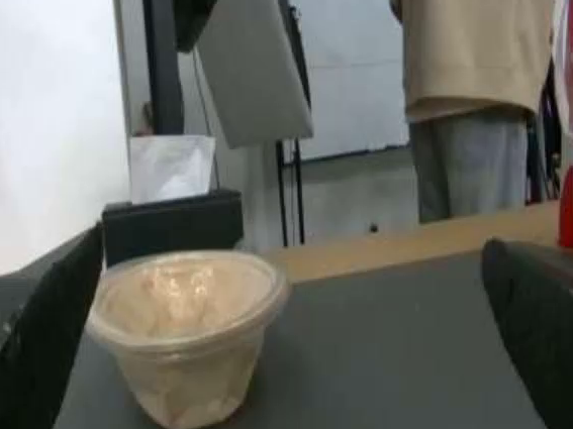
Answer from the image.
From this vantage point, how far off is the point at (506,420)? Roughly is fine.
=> 331 millimetres.
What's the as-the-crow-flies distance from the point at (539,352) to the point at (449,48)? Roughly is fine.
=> 1271 millimetres.
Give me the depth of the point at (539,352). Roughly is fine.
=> 106 millimetres.
